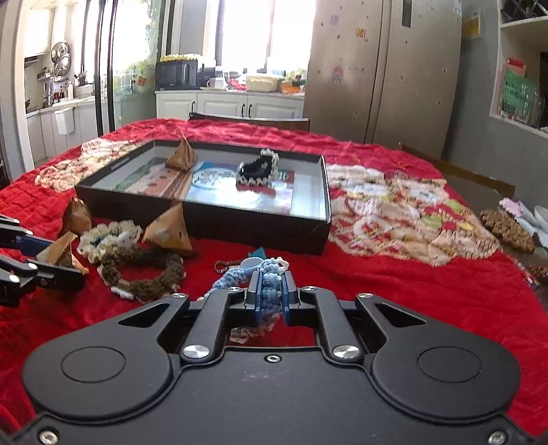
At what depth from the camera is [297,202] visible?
0.334 meters

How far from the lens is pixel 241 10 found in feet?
6.031

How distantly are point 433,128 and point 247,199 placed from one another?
4.702 feet

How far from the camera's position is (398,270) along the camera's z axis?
0.235 metres

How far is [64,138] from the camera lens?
2.219 metres

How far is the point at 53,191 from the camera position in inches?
12.64

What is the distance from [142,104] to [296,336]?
2450mm

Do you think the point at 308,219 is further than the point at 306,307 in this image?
Yes

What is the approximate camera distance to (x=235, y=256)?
0.242 m

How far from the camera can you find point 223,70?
2.010 m

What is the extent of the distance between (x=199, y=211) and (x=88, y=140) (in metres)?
2.755

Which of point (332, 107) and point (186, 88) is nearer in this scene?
point (332, 107)

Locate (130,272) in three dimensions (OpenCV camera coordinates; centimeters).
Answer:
(-12.6, 5.1, 19.8)

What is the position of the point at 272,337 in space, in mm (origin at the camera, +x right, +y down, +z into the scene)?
(0, 84, 161)

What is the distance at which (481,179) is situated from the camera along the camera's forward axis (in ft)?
2.156

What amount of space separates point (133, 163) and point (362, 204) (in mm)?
376

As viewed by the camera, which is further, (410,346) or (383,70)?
(383,70)

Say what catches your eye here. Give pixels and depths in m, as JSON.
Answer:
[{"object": "light blue crocheted scrunchie", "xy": [271, 274], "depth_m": 0.138}]
